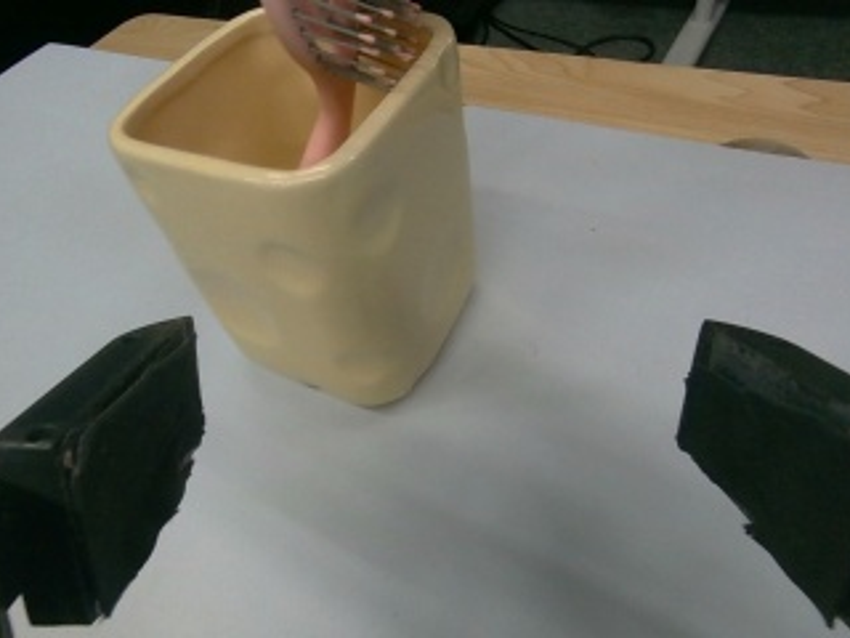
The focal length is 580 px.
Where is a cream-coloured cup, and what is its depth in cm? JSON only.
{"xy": [325, 248], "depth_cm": 14.6}
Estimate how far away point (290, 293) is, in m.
0.16
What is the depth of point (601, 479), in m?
0.19
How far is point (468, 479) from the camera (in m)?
0.20
